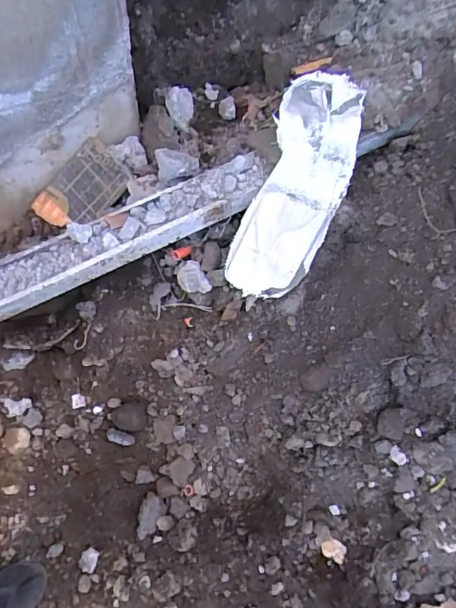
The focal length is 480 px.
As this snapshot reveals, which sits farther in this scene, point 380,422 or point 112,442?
point 112,442

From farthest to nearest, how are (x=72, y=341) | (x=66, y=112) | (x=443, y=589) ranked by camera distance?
1. (x=72, y=341)
2. (x=66, y=112)
3. (x=443, y=589)

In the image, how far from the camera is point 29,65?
27.87 inches

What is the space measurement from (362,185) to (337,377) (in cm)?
31.9

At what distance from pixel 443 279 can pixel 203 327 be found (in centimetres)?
43.6

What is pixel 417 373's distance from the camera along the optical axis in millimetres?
728

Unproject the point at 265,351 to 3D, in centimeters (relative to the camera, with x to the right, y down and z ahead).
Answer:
(6.9, 8.6, 86.3)

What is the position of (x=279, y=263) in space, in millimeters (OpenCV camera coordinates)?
(88, -68, 813)

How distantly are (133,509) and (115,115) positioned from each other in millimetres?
741

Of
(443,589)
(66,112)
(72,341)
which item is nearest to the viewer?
(443,589)

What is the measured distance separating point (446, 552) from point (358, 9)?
0.875 m

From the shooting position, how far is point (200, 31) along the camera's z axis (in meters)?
0.845

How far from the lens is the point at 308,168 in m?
0.743

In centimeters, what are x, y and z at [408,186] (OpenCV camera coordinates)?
(29.0, -18.8, 76.6)

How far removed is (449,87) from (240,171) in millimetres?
371

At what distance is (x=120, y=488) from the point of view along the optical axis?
94.7cm

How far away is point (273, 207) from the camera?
754 millimetres

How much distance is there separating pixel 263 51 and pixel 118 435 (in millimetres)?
777

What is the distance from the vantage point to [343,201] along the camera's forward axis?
2.532 ft

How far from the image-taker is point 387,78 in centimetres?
77.6

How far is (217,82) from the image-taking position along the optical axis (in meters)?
0.912

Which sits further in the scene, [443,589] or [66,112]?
[66,112]

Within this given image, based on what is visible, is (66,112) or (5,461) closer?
(66,112)
